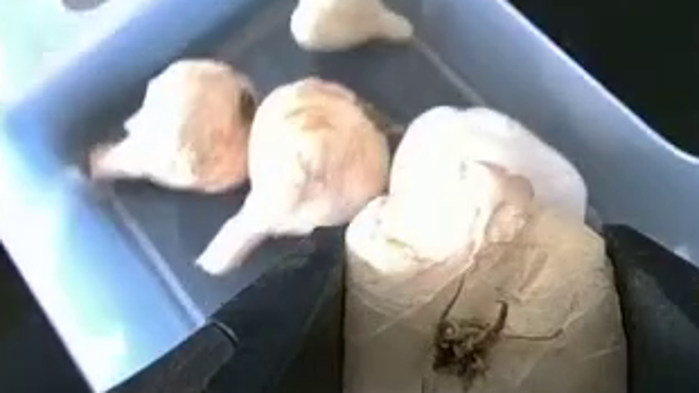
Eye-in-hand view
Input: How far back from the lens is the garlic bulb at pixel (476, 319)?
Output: 3.6 inches
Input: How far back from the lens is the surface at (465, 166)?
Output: 4.0 inches
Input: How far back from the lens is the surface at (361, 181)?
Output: 8.2 inches
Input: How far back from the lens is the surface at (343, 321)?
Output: 3.8 inches
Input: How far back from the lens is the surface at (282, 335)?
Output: 2.9 inches
